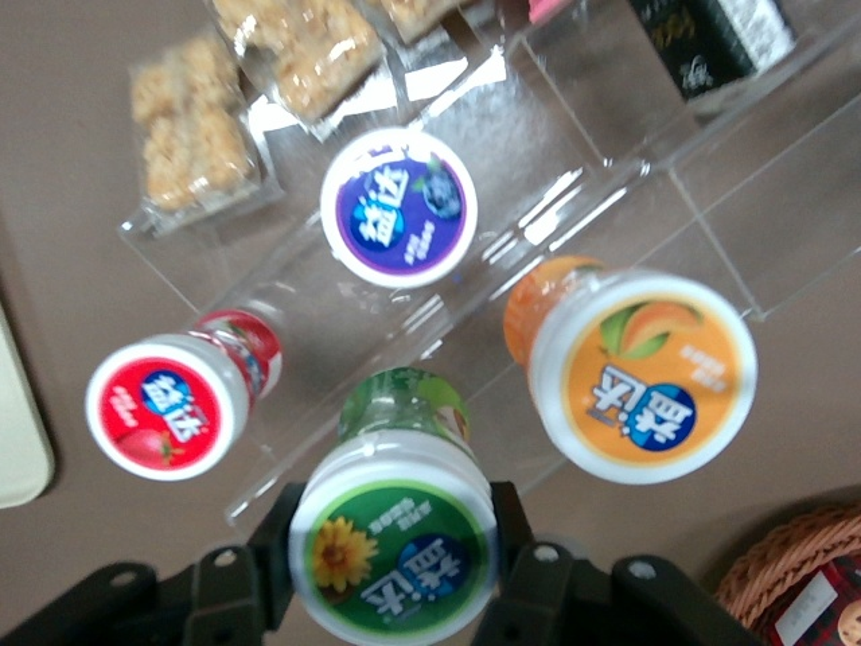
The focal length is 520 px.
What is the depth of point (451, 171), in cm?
17.9
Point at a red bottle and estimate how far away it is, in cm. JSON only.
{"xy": [174, 399], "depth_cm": 19.2}
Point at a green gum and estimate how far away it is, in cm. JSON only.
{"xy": [394, 541], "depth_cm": 12.7}
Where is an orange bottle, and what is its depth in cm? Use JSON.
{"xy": [639, 374], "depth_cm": 12.7}
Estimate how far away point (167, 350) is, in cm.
18.9
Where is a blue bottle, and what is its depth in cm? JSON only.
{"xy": [400, 207], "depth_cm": 18.0}
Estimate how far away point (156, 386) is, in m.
0.191
